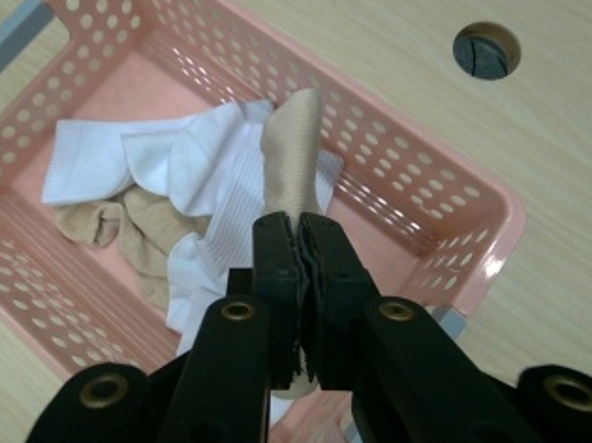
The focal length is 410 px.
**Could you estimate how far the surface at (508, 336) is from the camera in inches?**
11.1 inches.

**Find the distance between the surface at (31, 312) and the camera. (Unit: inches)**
8.1 inches.

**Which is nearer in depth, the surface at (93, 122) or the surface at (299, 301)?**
The surface at (299, 301).

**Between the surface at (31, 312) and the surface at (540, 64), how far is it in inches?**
14.9 inches.

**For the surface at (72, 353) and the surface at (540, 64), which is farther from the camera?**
The surface at (540, 64).

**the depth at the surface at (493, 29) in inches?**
13.0 inches.

